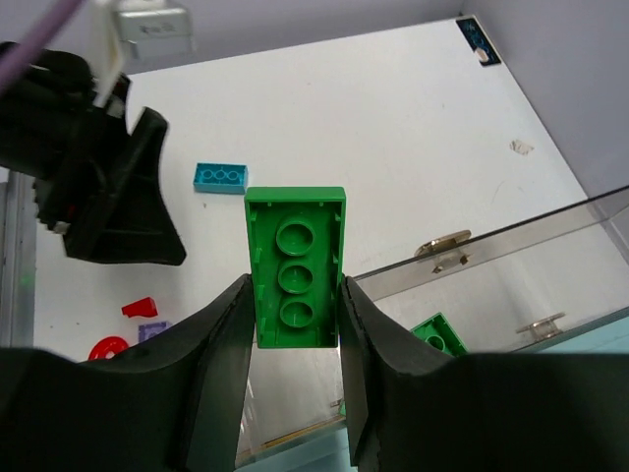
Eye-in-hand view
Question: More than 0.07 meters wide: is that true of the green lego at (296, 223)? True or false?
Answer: False

